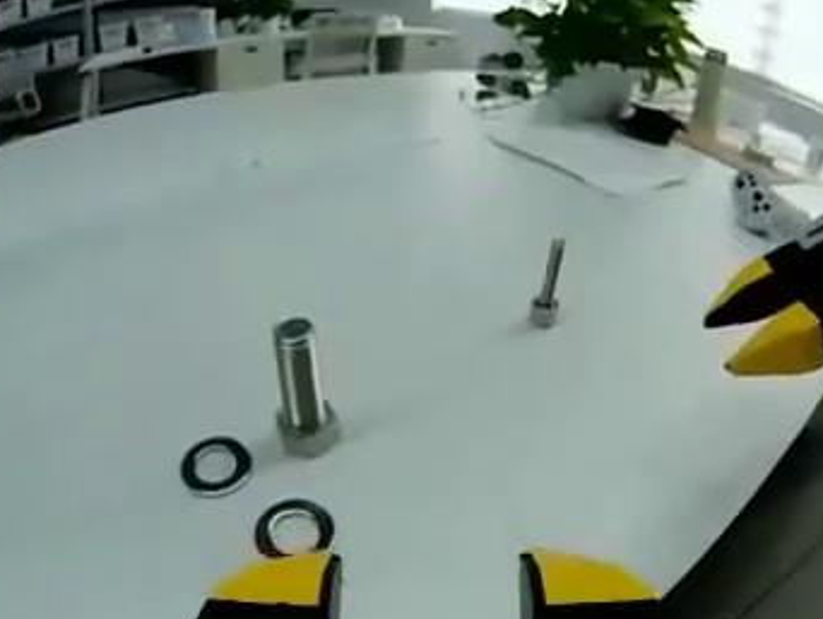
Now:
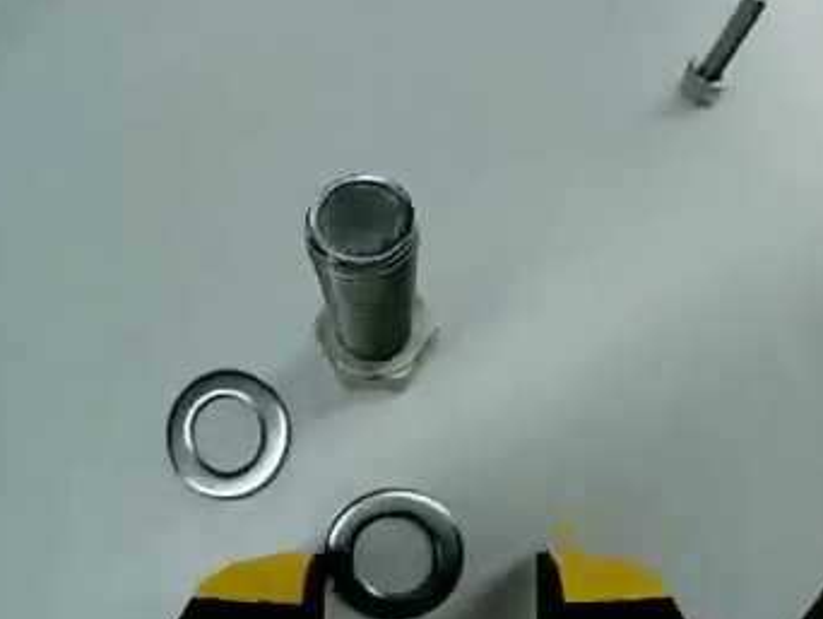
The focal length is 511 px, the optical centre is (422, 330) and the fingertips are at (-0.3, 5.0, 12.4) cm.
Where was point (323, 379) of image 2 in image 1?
[276, 448]
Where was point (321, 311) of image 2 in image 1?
[281, 411]
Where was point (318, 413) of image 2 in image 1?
[270, 463]
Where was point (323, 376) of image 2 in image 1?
[277, 447]
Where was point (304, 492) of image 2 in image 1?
[252, 498]
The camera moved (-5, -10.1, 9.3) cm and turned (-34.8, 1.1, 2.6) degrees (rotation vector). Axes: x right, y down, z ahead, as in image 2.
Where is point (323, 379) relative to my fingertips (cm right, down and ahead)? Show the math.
Match in image 1: (276, 448)
Lens distortion: small
Without the rotation = (276, 448) rotated by (34.8, -1.1, -2.6) degrees = (256, 133)
Shift in y = 133 - 379 = -246 px
Pixels from centre = 133 - 330 = -197 px
Depth = (focal length * move down - pixels from centre * move ahead) / shift = (511 * (-10.1) - (-197) * 9.3) / (-246) = (-5161.1 - (-1832.1)) / (-246) = -3329 / (-246) = 13.5 cm
Right of the camera = (x - centre x) * depth / focal length = (323 - 422) * 13.5 / 511 = -2.6 cm
Down from the camera = (y - centre y) * depth / focal length = (379 - 330) * 13.5 / 511 = 1.3 cm
Offset = (right, down, depth) - fingertips = (-2.6, 1.3, 13.5) - (-0.3, 5.0, 12.4) = (-2.3, -3.7, 1.1) cm
Would the fingertips close on that exact spot? no
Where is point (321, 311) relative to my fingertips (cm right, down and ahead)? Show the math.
Match in image 1: (281, 411)
Lens distortion: small
Without the rotation = (281, 411) rotated by (34.8, -1.1, -2.6) degrees = (253, 90)
Shift in y = 90 - 311 = -221 px
Pixels from centre = 90 - 330 = -240 px
Depth = (focal length * move down - pixels from centre * move ahead) / shift = (511 * (-10.1) - (-240) * 9.3) / (-221) = (-5161.1 - (-2232)) / (-221) = -2929.1 / (-221) = 13.3 cm
Right of the camera = (x - centre x) * depth / focal length = (321 - 422) * 13.3 / 511 = -2.6 cm
Down from the camera = (y - centre y) * depth / focal length = (311 - 330) * 13.3 / 511 = -0.5 cm
Offset = (right, down, depth) - fingertips = (-2.6, -0.5, 13.3) - (-0.3, 5.0, 12.4) = (-2.3, -5.5, 0.9) cm
Would the fingertips close on that exact spot? no
